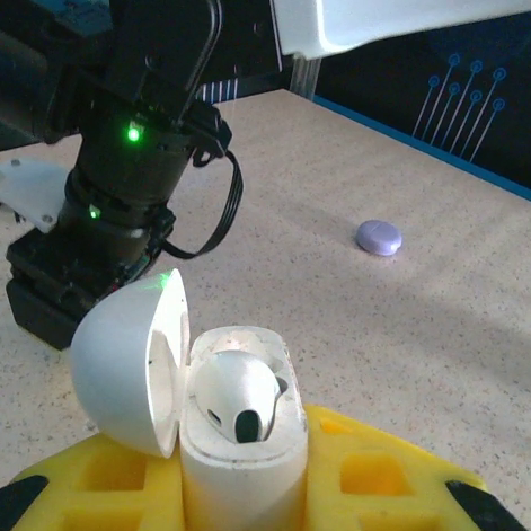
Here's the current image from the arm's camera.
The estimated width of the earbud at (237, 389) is 15 millimeters.
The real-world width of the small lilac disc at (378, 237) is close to 48 millimeters.
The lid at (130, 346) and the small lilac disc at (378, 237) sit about 452 millimeters from each other.
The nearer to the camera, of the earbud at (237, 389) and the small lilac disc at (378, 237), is the earbud.
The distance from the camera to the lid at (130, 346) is 63 millimeters.
